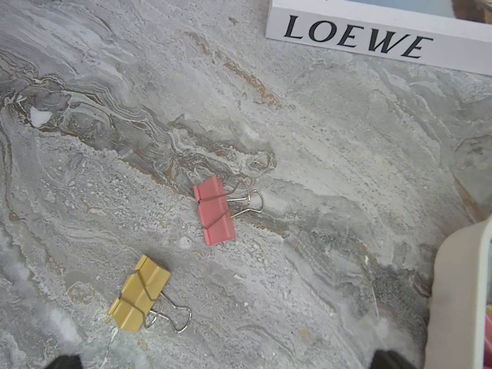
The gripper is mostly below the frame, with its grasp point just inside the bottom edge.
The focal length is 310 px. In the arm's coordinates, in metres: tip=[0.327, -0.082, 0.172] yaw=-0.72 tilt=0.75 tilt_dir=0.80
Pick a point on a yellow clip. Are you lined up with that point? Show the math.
Yellow clip: pixel (140, 293)
Where the gripper would land if lowered straight down: (217, 314)
Error right in the image ≈ -0.058 m
Error up in the image ≈ 0.017 m
Image right, in the arm's axes = (cos(yaw), sin(yaw)) = (cos(-0.72), sin(-0.72)) = (0.752, -0.659)
Image up, in the arm's axes = (-sin(yaw), cos(yaw)) = (0.659, 0.752)
Move = error right * image right + error up * image up = -0.058 * (0.752, -0.659) + 0.017 * (0.659, 0.752) = (-0.032, 0.051) m
Target = tip + move = (0.327, -0.082) + (-0.032, 0.051) = (0.295, -0.031) m
Length of the move = sqrt((-0.032)^2 + 0.051^2) = 0.060 m
Lined up (within 0.02 m)? 0.060 >= 0.02, so no
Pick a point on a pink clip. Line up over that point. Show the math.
Pink clip: pixel (216, 209)
Where the gripper would land if lowered straight down: (217, 314)
Error right in the image ≈ -0.001 m
Error up in the image ≈ 0.078 m
Image right, in the arm's axes = (cos(yaw), sin(yaw)) = (cos(-0.72), sin(-0.72)) = (0.752, -0.659)
Image up, in the arm's axes = (-sin(yaw), cos(yaw)) = (0.659, 0.752)
Move = error right * image right + error up * image up = -0.001 * (0.752, -0.659) + 0.078 * (0.659, 0.752) = (0.051, 0.059) m
Target = tip + move = (0.327, -0.082) + (0.051, 0.059) = (0.378, -0.023) m
Length of the move = sqrt(0.051^2 + 0.059^2) = 0.078 m
Already lined up (within 0.02 m)? 0.078 >= 0.02, so no
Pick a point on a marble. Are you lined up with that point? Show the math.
Marble: pixel (128, 100)
Where the gripper would land if lowered straight down: (217, 314)
Error right in the image ≈ -0.085 m
Error up in the image ≈ 0.182 m
Image right, in the arm's axes = (cos(yaw), sin(yaw)) = (cos(-0.72), sin(-0.72)) = (0.752, -0.659)
Image up, in the arm's axes = (-sin(yaw), cos(yaw)) = (0.659, 0.752)
Move = error right * image right + error up * image up = -0.085 * (0.752, -0.659) + 0.182 * (0.659, 0.752) = (0.056, 0.193) m
Target = tip + move = (0.327, -0.082) + (0.056, 0.193) = (0.383, 0.111) m
Length of the move = sqrt(0.056^2 + 0.193^2) = 0.201 m
Lined up (within 0.02 m)? 0.201 >= 0.02, so no
